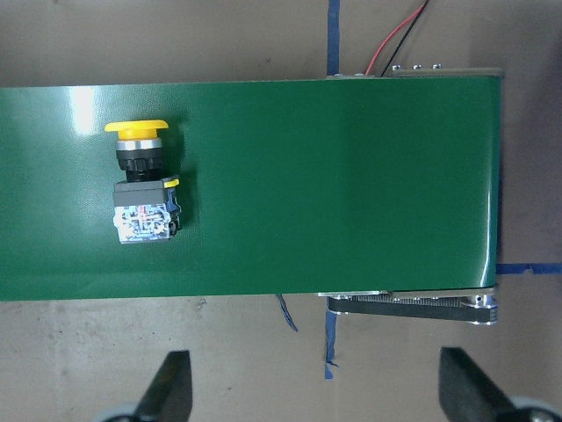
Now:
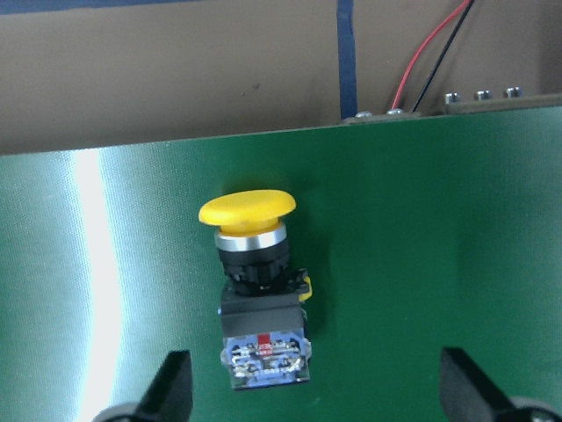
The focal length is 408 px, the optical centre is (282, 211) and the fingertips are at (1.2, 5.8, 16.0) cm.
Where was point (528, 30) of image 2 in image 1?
[462, 33]
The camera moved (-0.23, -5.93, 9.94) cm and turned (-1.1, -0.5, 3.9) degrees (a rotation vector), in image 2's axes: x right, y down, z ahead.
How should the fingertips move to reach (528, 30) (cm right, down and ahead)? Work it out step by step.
Match in image 1: (462, 33)
Lens distortion: small
Corrected for the turn = (462, 33) rotated by (1.1, 0.5, -3.9) degrees = (455, 11)
Disparity in x = 455 - 528 = -73 px
Pixels from centre = 455 - 282 = 173 px
Depth = (focal length * move right - pixels from centre * move ahead) / disparity = (408 * (-0.23) - 173 * 9.94) / (-73) = (-93.84 - 1719.62) / (-73) = -1813.46 / (-73) = 24.8 cm
Right of the camera = (x - centre x) * depth / focal length = (528 - 282) * 24.8 / 408 = 15.0 cm
Down from the camera = (y - centre y) * depth / focal length = (30 - 211) * 24.8 / 408 = -11.0 cm
Offset = (right, down, depth) - fingertips = (15.0, -11.0, 24.8) - (1.2, 5.8, 16.0) = (13.8, -16.8, 8.8) cm
Between the fingers? no
